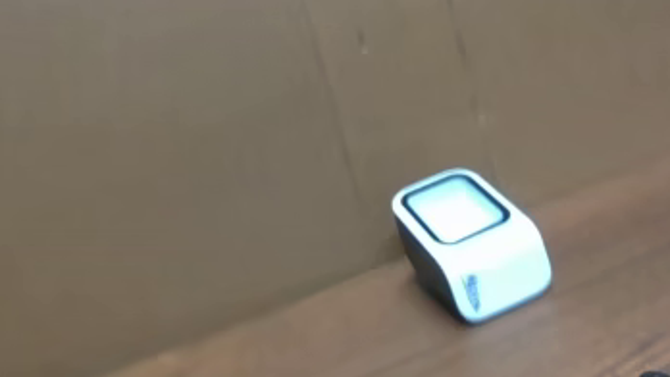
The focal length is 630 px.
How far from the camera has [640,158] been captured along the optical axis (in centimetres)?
73.4

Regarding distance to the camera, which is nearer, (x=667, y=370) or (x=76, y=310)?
(x=667, y=370)

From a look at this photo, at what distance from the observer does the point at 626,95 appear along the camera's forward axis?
0.709 meters

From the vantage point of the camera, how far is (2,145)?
574 mm

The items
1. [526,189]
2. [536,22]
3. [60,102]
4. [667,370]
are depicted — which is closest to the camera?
[667,370]

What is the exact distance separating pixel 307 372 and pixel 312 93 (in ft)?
0.881

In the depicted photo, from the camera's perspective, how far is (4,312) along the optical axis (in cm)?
61.5

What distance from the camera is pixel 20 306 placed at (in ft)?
2.022

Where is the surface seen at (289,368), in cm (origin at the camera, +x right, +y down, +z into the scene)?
(-4.1, 15.8, 54.9)

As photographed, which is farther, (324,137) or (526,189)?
(526,189)

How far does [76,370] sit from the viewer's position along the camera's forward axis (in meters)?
0.648

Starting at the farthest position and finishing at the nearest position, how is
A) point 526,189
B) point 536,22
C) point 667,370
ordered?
point 526,189 → point 536,22 → point 667,370

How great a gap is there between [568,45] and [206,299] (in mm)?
468

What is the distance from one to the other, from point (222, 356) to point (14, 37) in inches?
14.12

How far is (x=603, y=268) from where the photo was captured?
0.559 meters

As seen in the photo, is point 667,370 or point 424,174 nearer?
point 667,370

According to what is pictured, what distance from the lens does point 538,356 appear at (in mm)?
475

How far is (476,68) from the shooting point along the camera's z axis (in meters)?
0.661

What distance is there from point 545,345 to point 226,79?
0.367 m

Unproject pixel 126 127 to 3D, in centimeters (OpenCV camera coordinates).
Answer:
(-20.4, -5.9, 59.5)

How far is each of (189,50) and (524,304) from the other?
38.0 cm

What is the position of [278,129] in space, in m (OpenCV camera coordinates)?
(-0.059, -0.059, 0.629)

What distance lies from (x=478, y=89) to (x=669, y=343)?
313 millimetres
